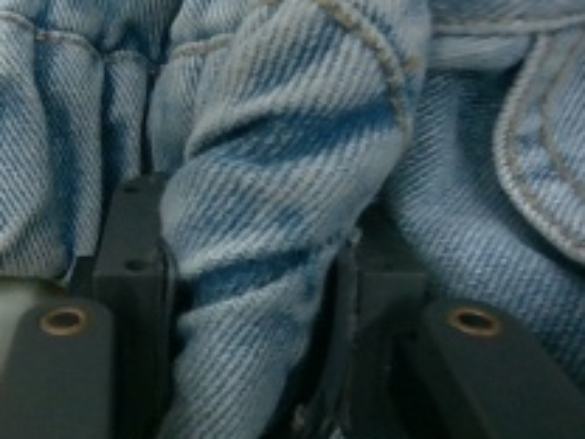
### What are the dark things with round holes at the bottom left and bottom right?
The gripper's fingers

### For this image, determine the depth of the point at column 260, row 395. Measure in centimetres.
approx. 7.9 cm

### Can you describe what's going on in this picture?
A close-up shows a dark gripper with a fold of light blue denim bunched up between its two jaws. More of the denim, with visible stitched seams and gathers, fills most of the background. A small pale patch shows at the left edge.

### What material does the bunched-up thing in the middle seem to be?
Blue denim fabric

